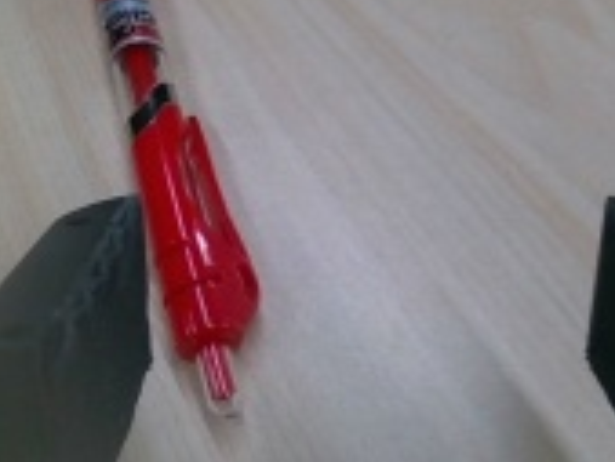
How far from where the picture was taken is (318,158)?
0.153 m

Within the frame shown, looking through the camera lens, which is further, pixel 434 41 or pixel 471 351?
pixel 434 41

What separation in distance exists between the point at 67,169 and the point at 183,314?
0.144 feet

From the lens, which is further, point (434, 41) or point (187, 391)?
point (434, 41)

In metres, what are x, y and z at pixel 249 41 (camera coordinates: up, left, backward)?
(0.041, 0.013, -0.171)

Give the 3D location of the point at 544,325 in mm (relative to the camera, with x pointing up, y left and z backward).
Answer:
(-16, -40, -133)

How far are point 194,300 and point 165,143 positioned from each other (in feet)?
0.111

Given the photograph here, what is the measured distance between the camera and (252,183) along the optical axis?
15.0 centimetres

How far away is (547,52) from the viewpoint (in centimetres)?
16.7

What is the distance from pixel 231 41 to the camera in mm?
171

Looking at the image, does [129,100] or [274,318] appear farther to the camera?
[129,100]

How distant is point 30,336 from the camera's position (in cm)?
6.9

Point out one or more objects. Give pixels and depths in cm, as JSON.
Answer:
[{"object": "pen", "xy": [158, 150], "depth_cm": 14.7}]

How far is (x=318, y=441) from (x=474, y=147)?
6.5 cm

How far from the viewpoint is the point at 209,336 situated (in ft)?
0.422

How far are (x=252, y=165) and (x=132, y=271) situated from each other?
0.064 m

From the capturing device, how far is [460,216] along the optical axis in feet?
0.477

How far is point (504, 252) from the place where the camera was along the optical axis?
141 millimetres
